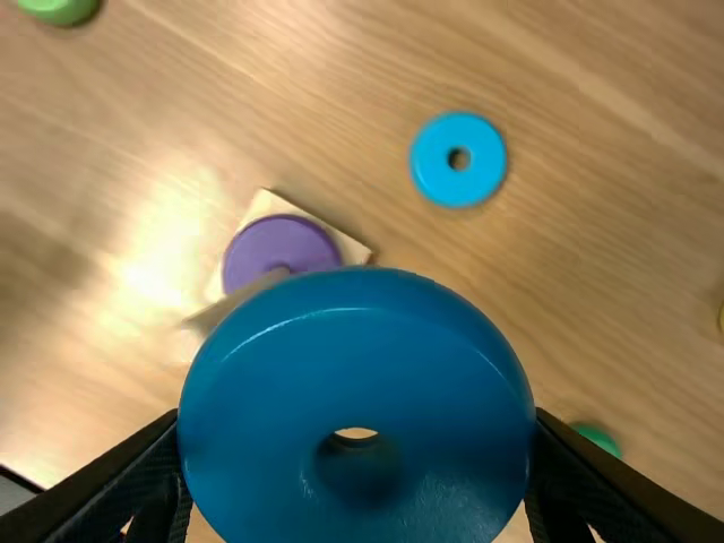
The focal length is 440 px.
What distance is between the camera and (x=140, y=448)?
0.07 m

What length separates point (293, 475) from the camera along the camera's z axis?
73mm

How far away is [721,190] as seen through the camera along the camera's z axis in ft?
0.99

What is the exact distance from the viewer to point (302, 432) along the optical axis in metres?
0.07

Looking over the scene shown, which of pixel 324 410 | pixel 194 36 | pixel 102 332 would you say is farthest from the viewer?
pixel 102 332

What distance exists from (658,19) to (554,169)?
0.381 feet

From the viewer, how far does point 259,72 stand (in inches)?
11.61

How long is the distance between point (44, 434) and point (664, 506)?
1.296 feet

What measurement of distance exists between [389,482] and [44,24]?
0.37 m

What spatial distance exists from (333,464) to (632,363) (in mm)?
315

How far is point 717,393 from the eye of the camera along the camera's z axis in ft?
1.05

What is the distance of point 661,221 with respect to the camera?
0.998 feet

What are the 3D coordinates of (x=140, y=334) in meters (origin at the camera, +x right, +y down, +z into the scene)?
(-0.155, 0.044, 0.317)

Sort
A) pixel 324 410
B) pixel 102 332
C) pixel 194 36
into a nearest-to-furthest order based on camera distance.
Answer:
1. pixel 324 410
2. pixel 194 36
3. pixel 102 332

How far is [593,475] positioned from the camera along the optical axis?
62 millimetres

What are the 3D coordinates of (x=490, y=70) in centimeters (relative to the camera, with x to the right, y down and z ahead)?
(9.1, -13.7, 29.3)

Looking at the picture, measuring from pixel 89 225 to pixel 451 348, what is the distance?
318 mm

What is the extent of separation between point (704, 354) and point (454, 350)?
348mm

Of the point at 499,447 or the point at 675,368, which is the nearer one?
the point at 499,447

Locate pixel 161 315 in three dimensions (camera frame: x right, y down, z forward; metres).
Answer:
(-0.139, 0.030, 0.315)

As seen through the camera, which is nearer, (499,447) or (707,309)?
(499,447)

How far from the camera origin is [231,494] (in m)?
0.07

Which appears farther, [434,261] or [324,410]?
[434,261]
